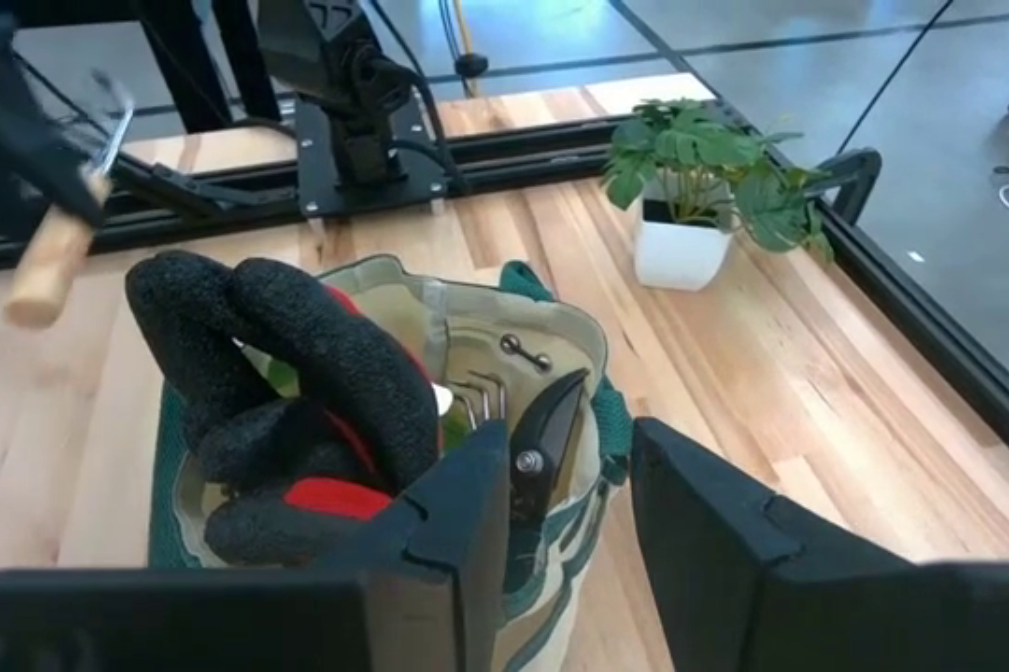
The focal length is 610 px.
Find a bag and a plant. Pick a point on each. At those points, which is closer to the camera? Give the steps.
Bag: pixel (449, 318), depth: about 28.4 cm
Plant: pixel (681, 152), depth: about 38.0 cm
Compare the depths: 28.4 < 38.0
Answer: bag
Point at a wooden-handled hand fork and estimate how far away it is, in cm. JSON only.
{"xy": [58, 249], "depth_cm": 23.0}
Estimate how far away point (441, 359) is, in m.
0.289
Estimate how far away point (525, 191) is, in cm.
56.4
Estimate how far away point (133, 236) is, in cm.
49.9
